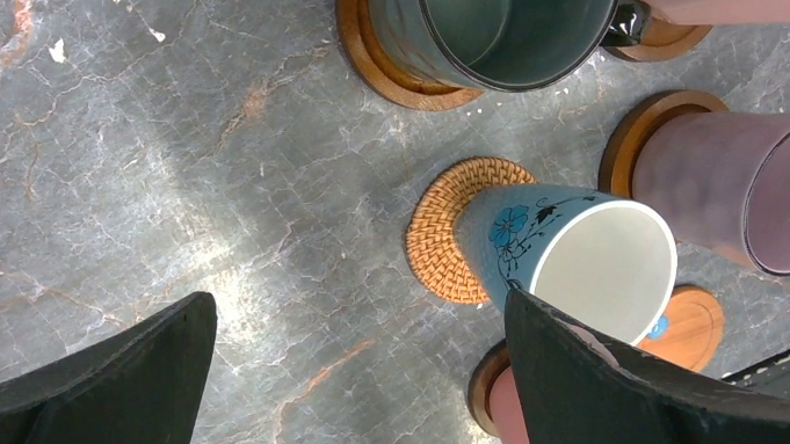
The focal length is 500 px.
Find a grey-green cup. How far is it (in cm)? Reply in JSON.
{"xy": [487, 22], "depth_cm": 27.7}
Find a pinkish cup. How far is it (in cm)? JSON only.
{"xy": [740, 173], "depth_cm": 26.2}
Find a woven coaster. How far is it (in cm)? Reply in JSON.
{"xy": [436, 260], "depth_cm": 32.5}
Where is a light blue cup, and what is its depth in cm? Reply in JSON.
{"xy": [545, 241], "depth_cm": 21.5}
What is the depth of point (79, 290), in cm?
27.8
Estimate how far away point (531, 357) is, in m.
0.124
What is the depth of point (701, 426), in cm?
6.3
